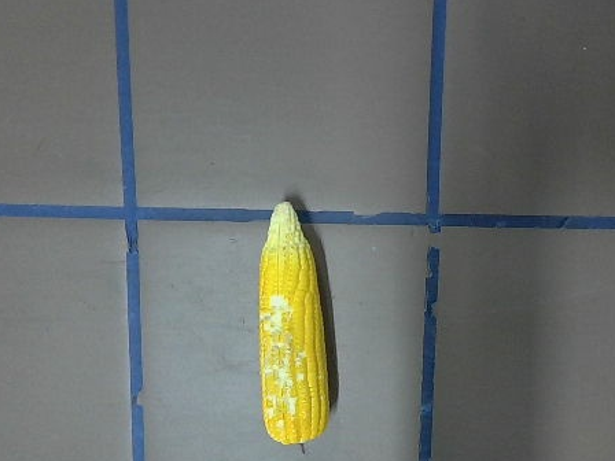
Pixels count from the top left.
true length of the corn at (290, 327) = 18.2 centimetres
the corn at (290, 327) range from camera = 47.1 centimetres
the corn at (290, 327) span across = 4.6 centimetres
